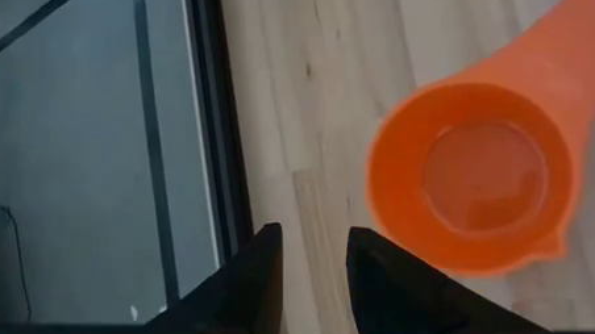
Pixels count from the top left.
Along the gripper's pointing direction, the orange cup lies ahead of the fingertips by 116 mm.
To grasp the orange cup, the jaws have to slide right.
